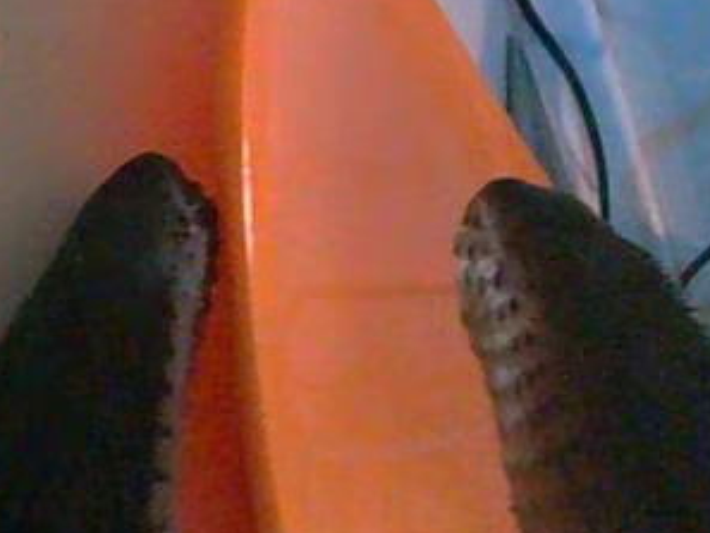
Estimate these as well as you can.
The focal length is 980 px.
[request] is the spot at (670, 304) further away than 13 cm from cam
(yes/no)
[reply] No.
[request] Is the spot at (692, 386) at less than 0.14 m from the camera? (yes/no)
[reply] Yes.
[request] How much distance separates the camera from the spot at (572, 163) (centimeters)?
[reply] 51.9 cm.
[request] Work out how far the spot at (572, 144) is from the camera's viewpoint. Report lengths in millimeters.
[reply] 516 mm.
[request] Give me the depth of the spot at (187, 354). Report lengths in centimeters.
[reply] 7.8 cm.
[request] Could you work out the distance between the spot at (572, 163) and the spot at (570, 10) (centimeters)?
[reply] 8.2 cm.
